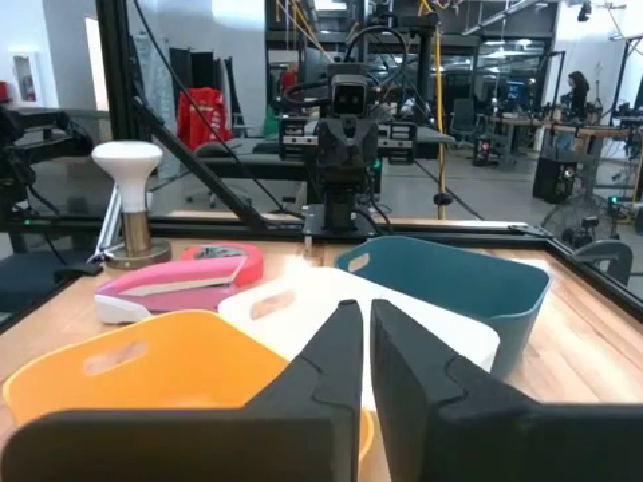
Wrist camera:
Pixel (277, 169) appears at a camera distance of 1267 mm.
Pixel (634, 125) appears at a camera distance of 4166 mm.
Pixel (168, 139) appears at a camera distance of 717 mm.
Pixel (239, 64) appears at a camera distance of 5921 mm.
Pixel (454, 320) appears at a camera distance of 363 mm.
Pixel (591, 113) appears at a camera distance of 4949 mm.
